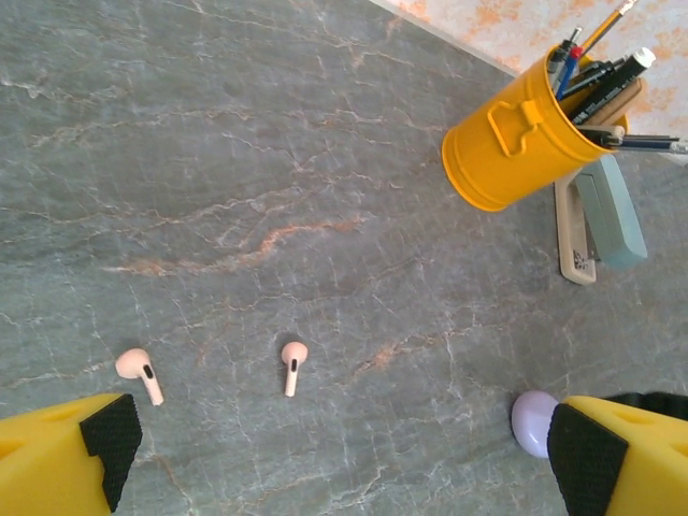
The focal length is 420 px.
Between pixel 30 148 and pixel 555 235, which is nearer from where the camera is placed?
pixel 30 148

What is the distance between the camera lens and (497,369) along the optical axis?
1.132ft

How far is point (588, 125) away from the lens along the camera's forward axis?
0.334 meters

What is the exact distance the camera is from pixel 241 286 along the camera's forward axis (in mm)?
268

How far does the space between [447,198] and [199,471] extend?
0.286 m

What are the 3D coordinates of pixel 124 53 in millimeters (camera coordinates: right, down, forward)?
(-143, -137, 279)

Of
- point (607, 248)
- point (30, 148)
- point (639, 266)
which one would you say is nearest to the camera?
point (30, 148)

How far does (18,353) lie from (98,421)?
0.546 feet

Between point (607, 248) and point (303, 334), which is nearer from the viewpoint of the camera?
point (303, 334)

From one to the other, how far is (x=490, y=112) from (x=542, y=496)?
30.3cm

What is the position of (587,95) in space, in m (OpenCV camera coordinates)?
(0.205, -0.135, 0.345)

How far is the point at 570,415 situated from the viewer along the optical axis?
3.24 inches

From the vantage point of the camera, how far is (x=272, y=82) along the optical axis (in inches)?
12.93

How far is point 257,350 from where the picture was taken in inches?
10.26

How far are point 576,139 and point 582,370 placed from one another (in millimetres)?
220

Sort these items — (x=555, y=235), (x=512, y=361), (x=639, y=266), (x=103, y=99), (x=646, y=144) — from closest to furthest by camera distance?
(x=103, y=99) → (x=646, y=144) → (x=512, y=361) → (x=555, y=235) → (x=639, y=266)

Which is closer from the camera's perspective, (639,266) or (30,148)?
(30,148)

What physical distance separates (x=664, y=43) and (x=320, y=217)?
0.482m

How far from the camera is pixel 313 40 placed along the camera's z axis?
14.24 inches

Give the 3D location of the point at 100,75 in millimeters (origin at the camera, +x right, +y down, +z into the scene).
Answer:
(-152, -117, 267)

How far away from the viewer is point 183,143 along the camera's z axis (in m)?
0.279

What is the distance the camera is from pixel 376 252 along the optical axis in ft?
1.066

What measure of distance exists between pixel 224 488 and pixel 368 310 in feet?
0.472
